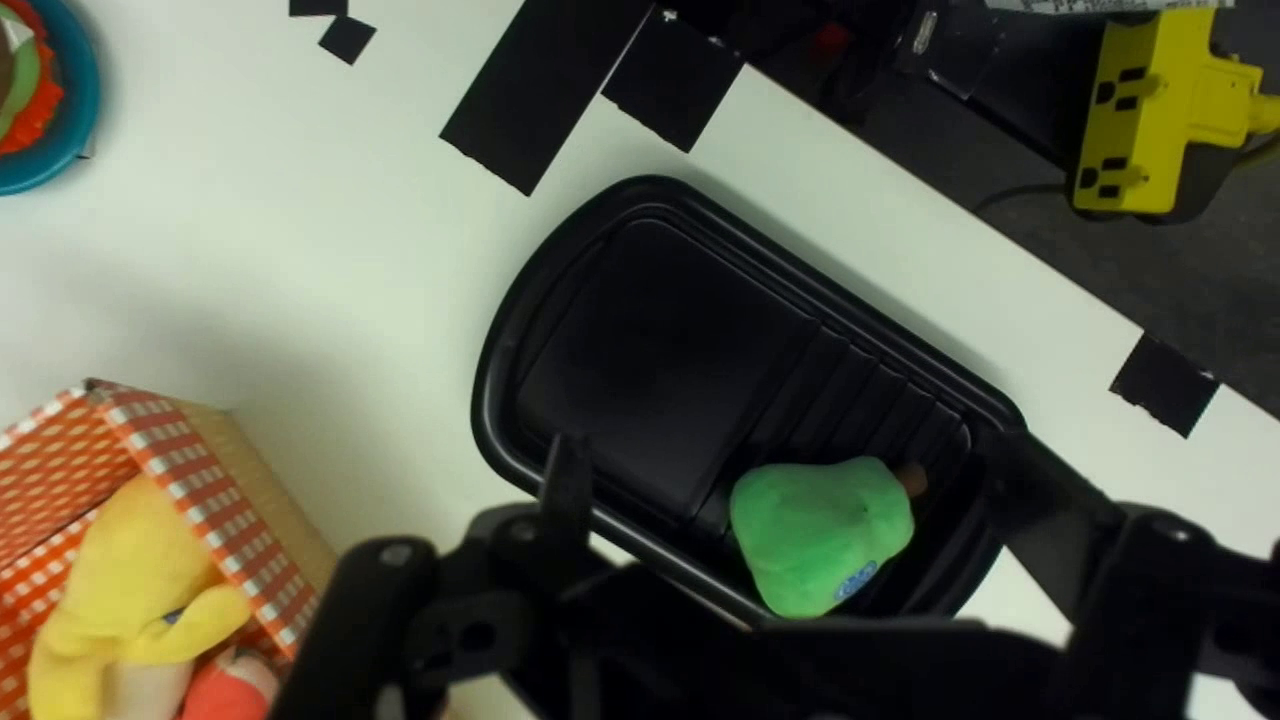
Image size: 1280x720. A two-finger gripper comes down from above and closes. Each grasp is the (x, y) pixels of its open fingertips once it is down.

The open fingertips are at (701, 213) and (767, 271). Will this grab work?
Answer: No

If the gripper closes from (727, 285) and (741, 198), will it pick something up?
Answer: Yes

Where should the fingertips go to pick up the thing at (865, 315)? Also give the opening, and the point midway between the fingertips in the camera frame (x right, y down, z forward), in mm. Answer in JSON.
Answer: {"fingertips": [[650, 267], [774, 195]], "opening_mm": 69, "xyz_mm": [33, -63, 351]}

